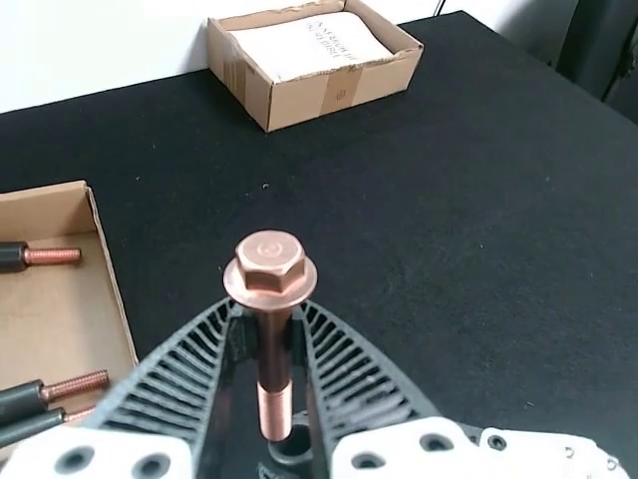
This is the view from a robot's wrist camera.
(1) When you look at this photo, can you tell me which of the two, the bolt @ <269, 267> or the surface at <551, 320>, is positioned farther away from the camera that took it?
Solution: surface at <551, 320>
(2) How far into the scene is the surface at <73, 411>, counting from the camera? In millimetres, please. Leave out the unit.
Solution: 241
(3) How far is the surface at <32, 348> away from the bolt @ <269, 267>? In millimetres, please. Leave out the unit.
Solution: 228
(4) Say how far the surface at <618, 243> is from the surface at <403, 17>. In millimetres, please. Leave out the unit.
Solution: 401
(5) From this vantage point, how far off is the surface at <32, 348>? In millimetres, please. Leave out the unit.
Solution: 261
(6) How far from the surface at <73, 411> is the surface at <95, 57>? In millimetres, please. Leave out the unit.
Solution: 297
